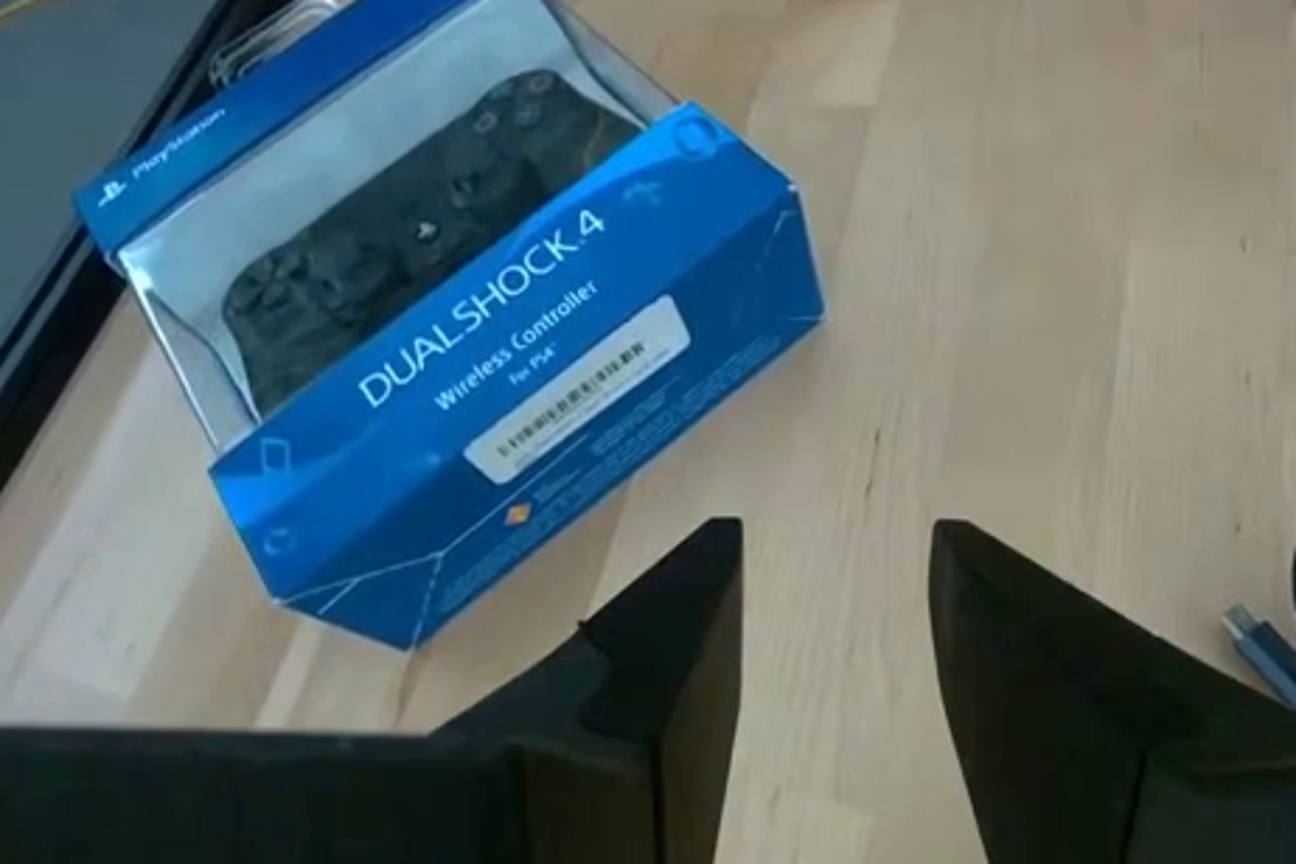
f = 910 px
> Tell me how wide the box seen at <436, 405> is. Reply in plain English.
The physical width of the box seen at <436, 405> comes out to 16.9 cm.
